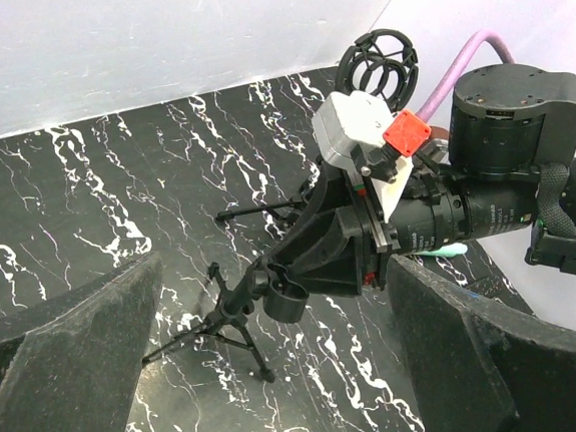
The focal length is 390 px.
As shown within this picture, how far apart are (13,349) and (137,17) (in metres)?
0.50

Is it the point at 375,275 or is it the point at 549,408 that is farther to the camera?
the point at 375,275

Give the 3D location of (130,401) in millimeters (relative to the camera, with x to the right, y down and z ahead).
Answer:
(-48, 57, 119)

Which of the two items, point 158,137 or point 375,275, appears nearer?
point 375,275

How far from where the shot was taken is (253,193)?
0.61 metres

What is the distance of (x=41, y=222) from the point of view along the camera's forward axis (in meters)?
0.46

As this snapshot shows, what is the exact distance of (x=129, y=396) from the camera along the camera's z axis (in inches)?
4.60

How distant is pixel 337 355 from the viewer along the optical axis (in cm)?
54.0

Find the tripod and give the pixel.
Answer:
[221, 318]

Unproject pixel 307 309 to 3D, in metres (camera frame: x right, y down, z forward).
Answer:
(0.027, 0.131, 0.553)

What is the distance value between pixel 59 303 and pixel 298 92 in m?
0.73

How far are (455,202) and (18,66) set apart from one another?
1.537ft

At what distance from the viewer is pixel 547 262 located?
0.26m

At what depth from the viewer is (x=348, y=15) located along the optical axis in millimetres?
743

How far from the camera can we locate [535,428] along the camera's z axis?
0.07m

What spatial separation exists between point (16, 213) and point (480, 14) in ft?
2.54

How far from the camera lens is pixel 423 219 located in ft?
0.90

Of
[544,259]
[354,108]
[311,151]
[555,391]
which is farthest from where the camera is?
[311,151]
